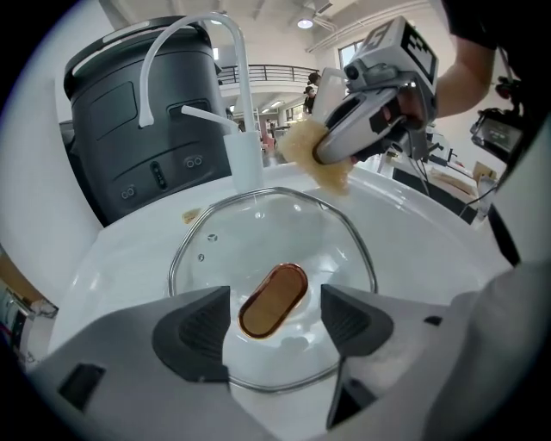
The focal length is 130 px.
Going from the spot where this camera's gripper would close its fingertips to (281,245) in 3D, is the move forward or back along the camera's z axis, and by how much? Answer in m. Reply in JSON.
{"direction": "forward", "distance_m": 0.150}

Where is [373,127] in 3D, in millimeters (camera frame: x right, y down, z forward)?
(88, -85, 86)

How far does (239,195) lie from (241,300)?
20.9 centimetres

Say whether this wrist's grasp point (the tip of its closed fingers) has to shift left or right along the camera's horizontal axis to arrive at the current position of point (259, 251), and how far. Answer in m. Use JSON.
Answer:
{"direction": "left", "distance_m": 0.043}

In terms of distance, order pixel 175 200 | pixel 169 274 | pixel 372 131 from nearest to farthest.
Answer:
pixel 372 131
pixel 169 274
pixel 175 200

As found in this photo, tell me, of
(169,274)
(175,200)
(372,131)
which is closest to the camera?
(372,131)

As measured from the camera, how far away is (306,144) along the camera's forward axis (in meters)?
0.115

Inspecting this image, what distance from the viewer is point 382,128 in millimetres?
85

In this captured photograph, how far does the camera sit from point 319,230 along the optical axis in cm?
26.4

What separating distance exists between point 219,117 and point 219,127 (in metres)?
0.280

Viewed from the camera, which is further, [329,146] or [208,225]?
[208,225]

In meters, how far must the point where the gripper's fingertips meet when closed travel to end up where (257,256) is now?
0.158

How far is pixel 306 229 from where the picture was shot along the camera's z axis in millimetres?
256

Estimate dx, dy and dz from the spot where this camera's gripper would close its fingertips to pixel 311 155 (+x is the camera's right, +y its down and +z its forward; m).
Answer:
(0.026, -0.118, 0.008)

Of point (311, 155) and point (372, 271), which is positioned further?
point (372, 271)

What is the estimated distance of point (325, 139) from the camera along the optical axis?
0.355 feet

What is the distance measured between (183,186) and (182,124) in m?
0.197

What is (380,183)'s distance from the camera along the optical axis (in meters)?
0.205

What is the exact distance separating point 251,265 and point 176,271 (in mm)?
146

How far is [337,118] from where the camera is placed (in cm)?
12.7

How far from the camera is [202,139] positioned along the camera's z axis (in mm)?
338

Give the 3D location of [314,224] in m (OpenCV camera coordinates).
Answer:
(0.077, 0.008, 0.254)

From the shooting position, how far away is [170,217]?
0.220m

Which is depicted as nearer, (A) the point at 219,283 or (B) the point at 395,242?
(B) the point at 395,242

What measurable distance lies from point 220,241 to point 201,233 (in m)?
0.039

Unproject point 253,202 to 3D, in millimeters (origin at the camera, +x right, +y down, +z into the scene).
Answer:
(-41, -31, 222)

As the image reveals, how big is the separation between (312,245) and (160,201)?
0.360 m
